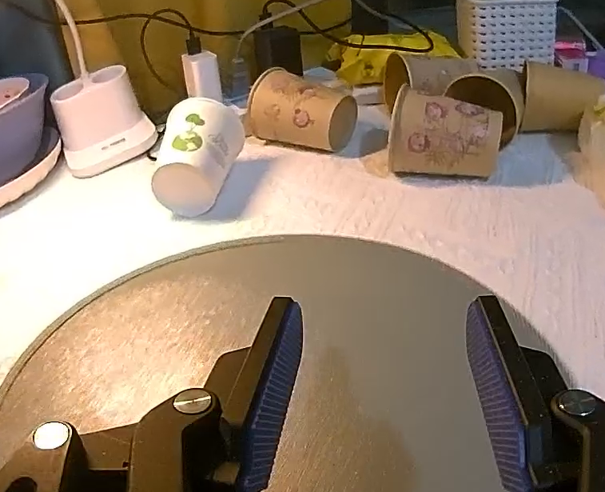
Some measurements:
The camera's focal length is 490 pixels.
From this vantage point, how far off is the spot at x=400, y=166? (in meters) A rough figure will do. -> 0.38
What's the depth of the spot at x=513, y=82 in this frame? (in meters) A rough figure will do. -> 0.39
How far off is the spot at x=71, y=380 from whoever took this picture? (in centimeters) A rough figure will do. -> 26
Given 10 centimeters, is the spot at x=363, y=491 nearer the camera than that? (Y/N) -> N
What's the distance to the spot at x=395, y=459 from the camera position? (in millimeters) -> 202
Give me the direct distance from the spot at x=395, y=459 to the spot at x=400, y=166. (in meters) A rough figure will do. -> 0.24
